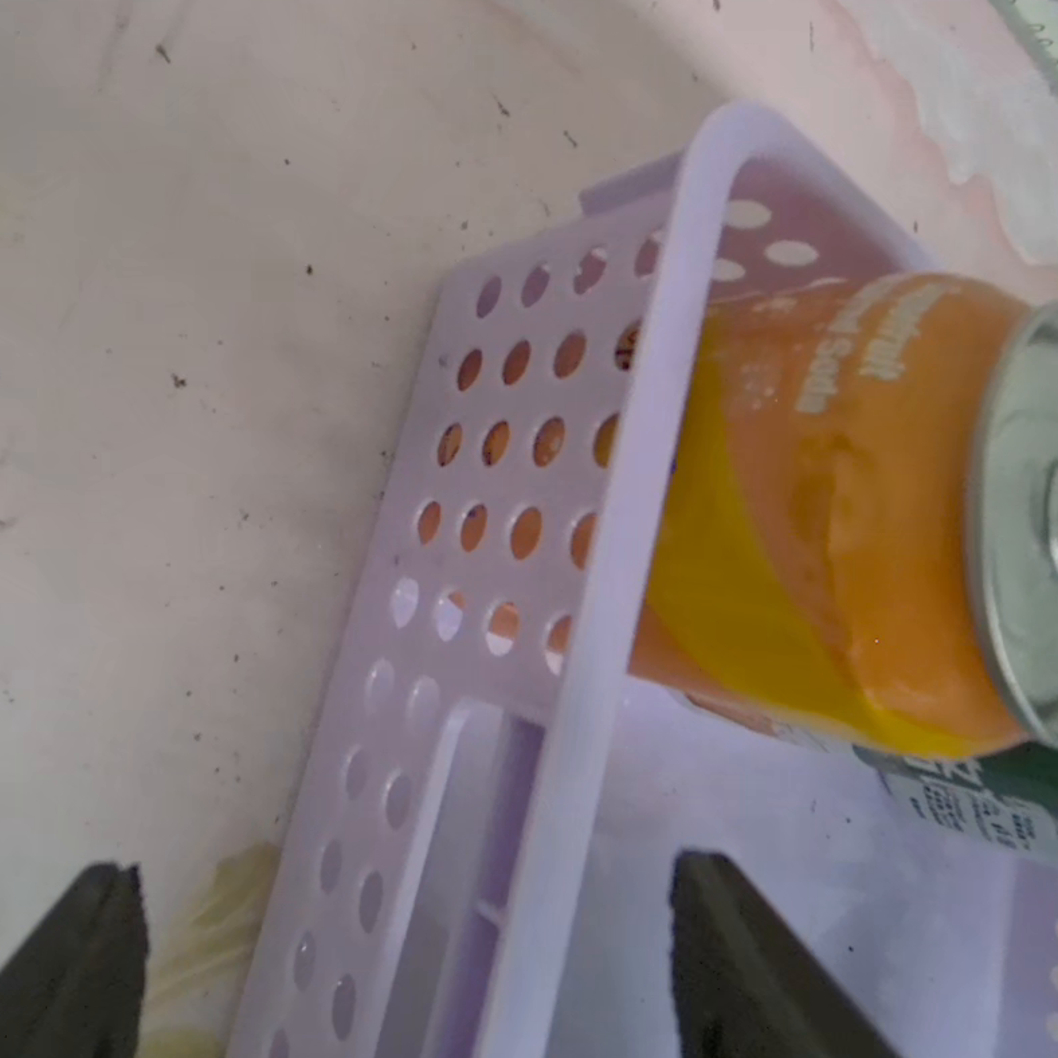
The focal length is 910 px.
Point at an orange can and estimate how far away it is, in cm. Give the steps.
Position in the image: (901, 584)
Endpoints: (872, 748), (968, 278)
Apparent span = √((968 - 872)² + (748 - 278)²) = 480 px
Actual span ≈ 6.0 cm
Depth = focal length · actual span / apparent span = 910 · 6.0 / 480 = 11.4 cm
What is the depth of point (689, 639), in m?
0.137
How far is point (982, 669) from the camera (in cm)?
10.9
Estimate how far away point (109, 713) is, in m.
0.163
